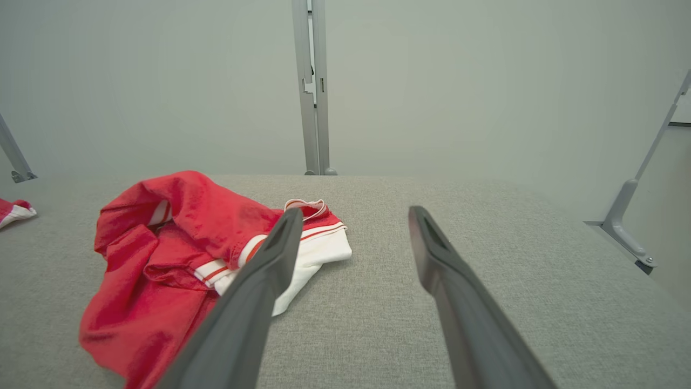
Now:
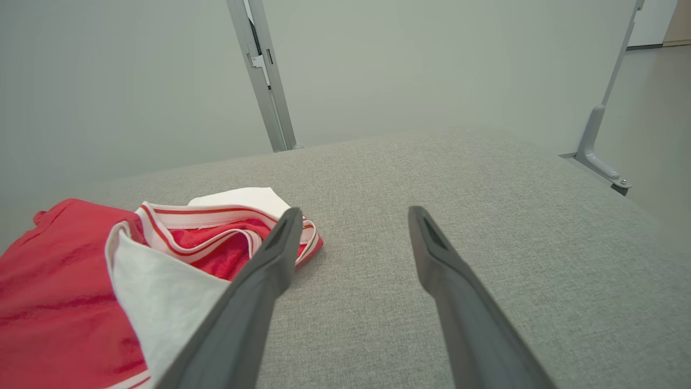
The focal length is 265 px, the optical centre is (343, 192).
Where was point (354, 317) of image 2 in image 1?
[389, 356]
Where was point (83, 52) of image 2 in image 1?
[156, 53]
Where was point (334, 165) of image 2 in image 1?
[373, 199]
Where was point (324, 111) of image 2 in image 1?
[361, 142]
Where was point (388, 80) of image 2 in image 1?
[427, 123]
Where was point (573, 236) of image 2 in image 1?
[603, 314]
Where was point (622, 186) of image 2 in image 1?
[647, 264]
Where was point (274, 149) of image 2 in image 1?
[310, 171]
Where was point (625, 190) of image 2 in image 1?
[650, 269]
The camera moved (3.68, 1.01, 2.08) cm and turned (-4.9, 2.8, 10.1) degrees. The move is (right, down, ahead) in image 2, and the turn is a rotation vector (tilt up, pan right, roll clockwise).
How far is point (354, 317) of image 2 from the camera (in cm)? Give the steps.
Same point in image 1: (389, 356)
Lens distortion: small
Without the rotation = (389, 356) rotated by (4.9, -2.8, -10.1) degrees = (399, 316)
Disparity in x = 399 − 354 = 45 px
Pixels from centre = 399 − 343 = 56 px
Depth = (focal length × move right − pixels from centre × move ahead) / disparity = (265 × 3.68 − 56 × 2.08) / 45 = (975.2 − 116.48) / 45 = 858.72 / 45 = 19.1 cm
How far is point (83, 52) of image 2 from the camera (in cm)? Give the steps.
Same point in image 1: (156, 53)
Lens distortion: too large to triangulate
Depth by eye ≈ 60.4 cm
